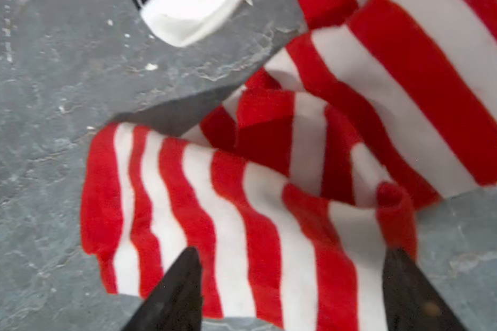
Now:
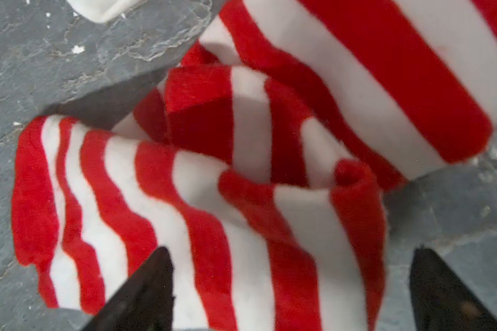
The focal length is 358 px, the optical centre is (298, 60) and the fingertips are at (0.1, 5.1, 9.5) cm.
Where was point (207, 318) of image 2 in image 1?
[255, 309]
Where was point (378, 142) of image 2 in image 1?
[420, 164]
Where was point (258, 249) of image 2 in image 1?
[307, 252]
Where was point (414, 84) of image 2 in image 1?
[455, 118]
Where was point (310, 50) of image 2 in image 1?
[368, 84]
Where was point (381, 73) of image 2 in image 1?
[426, 106]
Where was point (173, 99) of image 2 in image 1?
[244, 116]
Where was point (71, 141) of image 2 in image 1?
[147, 145]
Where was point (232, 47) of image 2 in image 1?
[295, 75]
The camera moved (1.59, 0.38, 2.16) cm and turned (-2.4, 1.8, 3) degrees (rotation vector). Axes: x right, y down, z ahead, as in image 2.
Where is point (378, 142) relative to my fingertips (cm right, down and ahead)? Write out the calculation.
In image 1: (420, 164)
Lens distortion: small
Corrected for the turn = (420, 164) rotated by (2.4, -1.8, -3) degrees = (411, 141)
Parallax in x = 411 - 378 = 33 px
Pixels from centre = 411 - 298 = 113 px
Depth = (focal length × move right - pixels from centre × move ahead) / parallax = (358 × 1.59 - 113 × 2.16) / 33 = (569.22 - 244.08) / 33 = 325.14 / 33 = 9.9 cm
Right of the camera ≈ 2.2 cm
Down from the camera ≈ 2.1 cm
Offset = (right, down, depth) - fingertips = (2.2, 2.1, 9.9) - (0.1, 5.1, 9.5) = (2.1, -3.0, 0.4) cm
Between the fingers? no
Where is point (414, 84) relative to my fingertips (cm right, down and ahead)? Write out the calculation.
In image 1: (455, 118)
Lens distortion: small
Corrected for the turn = (455, 118) rotated by (2.4, -1.8, -3) degrees = (443, 94)
Parallax in x = 443 - 414 = 29 px
Pixels from centre = 443 - 298 = 145 px
Depth = (focal length × move right - pixels from centre × move ahead) / parallax = (358 × 1.59 - 145 × 2.16) / 29 = (569.22 - 313.2) / 29 = 256.02 / 29 = 8.8 cm
Right of the camera = (x - centre x) × depth / focal length = (414 - 298) × 8.8 / 358 = 2.9 cm
Down from the camera = (y - centre y) × depth / focal length = (84 - 60) × 8.8 / 358 = 0.6 cm
Offset = (right, down, depth) - fingertips = (2.9, 0.6, 8.8) - (0.1, 5.1, 9.5) = (2.8, -4.5, -0.7) cm
Between the fingers? no
